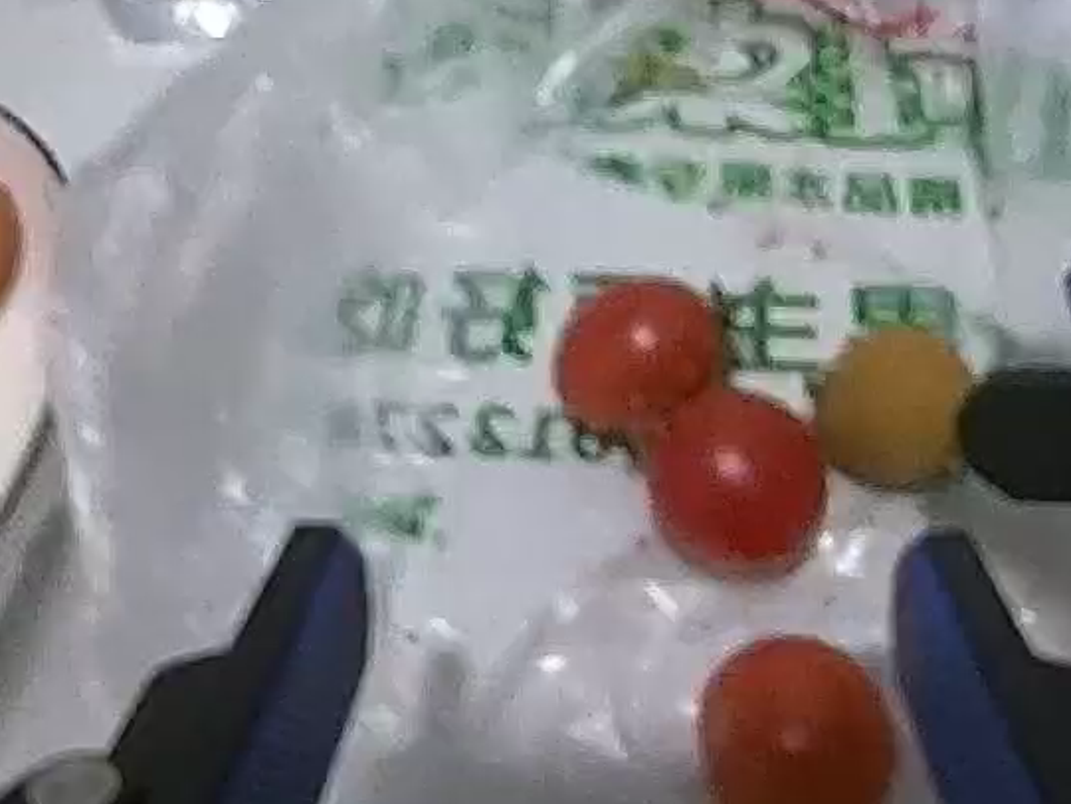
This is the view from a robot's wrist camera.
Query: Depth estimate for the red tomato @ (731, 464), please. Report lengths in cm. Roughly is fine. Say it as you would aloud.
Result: Seventeen centimetres.
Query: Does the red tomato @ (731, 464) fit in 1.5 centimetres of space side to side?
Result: No.
